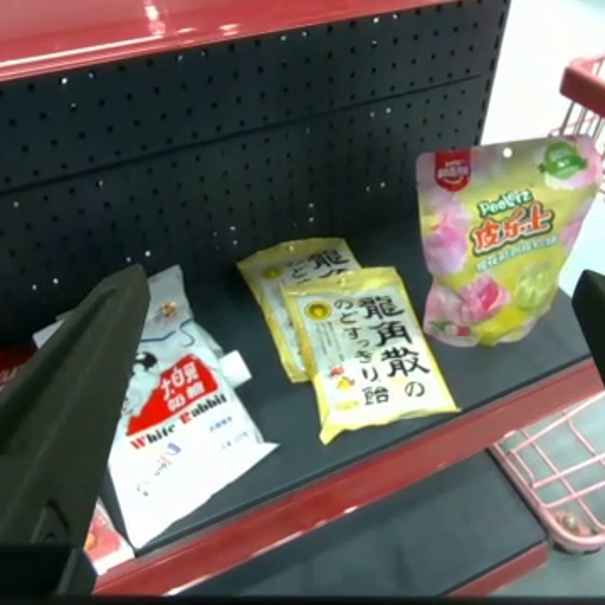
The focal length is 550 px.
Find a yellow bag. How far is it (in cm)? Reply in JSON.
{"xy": [370, 363], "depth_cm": 52.8}
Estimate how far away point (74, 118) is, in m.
0.480
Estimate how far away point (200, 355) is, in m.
0.508
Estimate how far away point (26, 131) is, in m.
0.471
